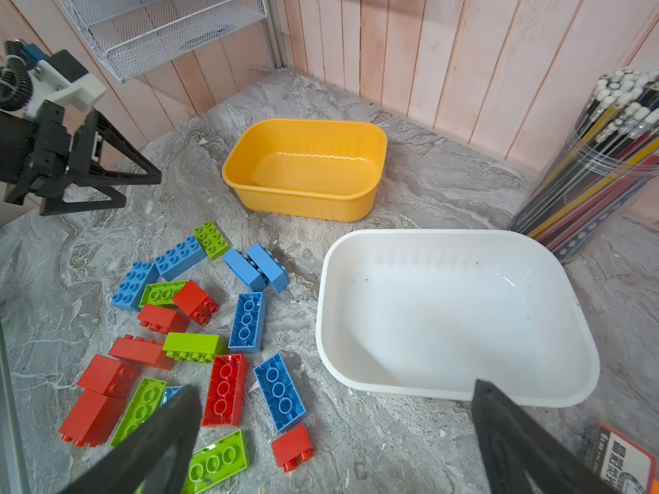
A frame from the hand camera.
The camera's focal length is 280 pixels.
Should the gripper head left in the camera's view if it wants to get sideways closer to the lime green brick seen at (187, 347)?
yes
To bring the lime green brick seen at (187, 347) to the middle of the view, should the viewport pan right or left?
left
